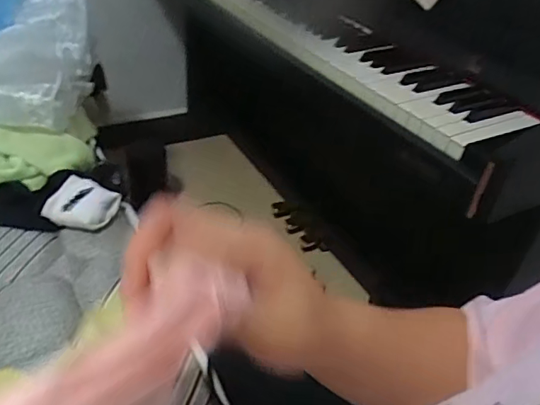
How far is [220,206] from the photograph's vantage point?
4.983 ft

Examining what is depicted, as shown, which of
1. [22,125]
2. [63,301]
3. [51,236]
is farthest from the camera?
[22,125]

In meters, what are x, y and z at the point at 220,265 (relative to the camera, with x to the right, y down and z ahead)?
(-0.024, 0.031, 0.226)

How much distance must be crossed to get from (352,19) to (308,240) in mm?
701

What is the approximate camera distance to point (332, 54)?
2.478ft

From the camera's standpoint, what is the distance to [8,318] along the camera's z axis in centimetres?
51.7

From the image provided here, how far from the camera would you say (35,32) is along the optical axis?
2.424 ft

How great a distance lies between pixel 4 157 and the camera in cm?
70.0

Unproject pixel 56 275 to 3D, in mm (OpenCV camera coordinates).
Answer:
(-272, 93, 584)

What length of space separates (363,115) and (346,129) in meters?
0.05

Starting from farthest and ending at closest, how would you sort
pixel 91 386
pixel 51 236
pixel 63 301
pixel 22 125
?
1. pixel 22 125
2. pixel 51 236
3. pixel 63 301
4. pixel 91 386

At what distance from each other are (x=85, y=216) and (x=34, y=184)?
4.37 inches

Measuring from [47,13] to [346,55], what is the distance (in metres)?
0.60

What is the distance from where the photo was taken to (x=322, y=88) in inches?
29.36

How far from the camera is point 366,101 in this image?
0.69 metres

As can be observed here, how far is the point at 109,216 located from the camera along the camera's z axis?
660 millimetres

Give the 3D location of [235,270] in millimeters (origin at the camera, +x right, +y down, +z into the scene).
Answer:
(-18, 34, 234)

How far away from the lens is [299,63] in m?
0.78

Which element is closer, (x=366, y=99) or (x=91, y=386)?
(x=91, y=386)

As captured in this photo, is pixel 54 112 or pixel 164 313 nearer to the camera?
pixel 164 313

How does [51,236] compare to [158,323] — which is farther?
[51,236]

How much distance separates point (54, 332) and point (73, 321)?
23mm

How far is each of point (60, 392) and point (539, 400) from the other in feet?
0.74
